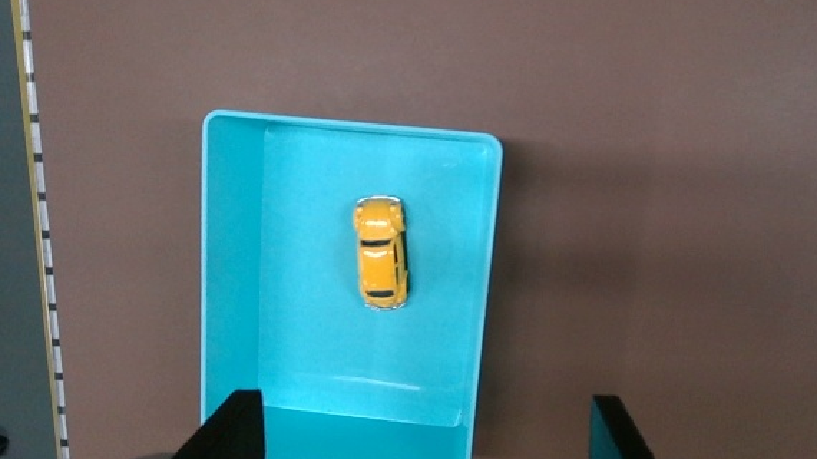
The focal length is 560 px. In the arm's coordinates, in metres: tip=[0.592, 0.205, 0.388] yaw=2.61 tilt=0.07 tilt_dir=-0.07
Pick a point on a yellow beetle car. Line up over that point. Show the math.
Yellow beetle car: at (377, 214)
Where the gripper would land: (476, 233)
Gap right in the image ≈ -0.092 m
Gap up in the image ≈ 0.022 m
Image right, in the arm's axes = (cos(yaw), sin(yaw)) = (cos(2.61), sin(2.61)) = (-0.862, 0.507)
Image up, in the arm's axes = (-sin(yaw), cos(yaw)) = (-0.507, -0.862)
Move = gap right × image right + gap up × image up = -0.092 × (-0.862, 0.507) + 0.022 × (-0.507, -0.862) = (0.068, -0.066) m
Goal = tip + move = (0.592, 0.205) + (0.068, -0.066) = (0.660, 0.139) m
Length of the move = √(0.068² + (-0.066)²) = 0.095 m
Already lined up (within 0.02 m)? 0.095 ≥ 0.02, so no
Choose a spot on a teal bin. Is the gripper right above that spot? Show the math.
Teal bin: at (370, 390)
Where the gripper would land: (476, 233)
Gap right in the image ≈ -0.115 m
Gap up in the image ≈ -0.167 m
Image right, in the arm's axes = (cos(yaw), sin(yaw)) = (cos(2.61), sin(2.61)) = (-0.862, 0.507)
Image up, in the arm's axes = (-sin(yaw), cos(yaw)) = (-0.507, -0.862)
Move = gap right × image right + gap up × image up = -0.115 × (-0.862, 0.507) + (-0.167) × (-0.507, -0.862) = (0.184, 0.086) m
Goal = tip + move = (0.592, 0.205) + (0.184, 0.086) = (0.776, 0.291) m
Length of the move = √(0.184² + 0.086²) = 0.203 m
Lined up (within 0.02 m)? 0.203 ≥ 0.02, so no
